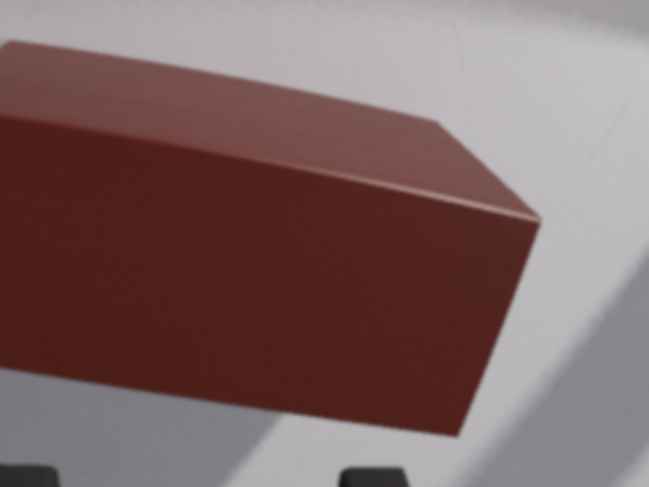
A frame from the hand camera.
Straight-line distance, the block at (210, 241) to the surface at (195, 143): 2.2 centimeters.
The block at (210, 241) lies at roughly 18.2 centimeters from the camera.
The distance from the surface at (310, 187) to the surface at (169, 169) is 3.1 centimeters.
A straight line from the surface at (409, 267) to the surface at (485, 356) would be 3.3 centimeters long.
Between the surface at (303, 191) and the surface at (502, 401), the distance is 18.1 centimeters.
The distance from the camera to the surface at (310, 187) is 18.1 centimeters.
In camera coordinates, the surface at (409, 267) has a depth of 19.2 centimeters.
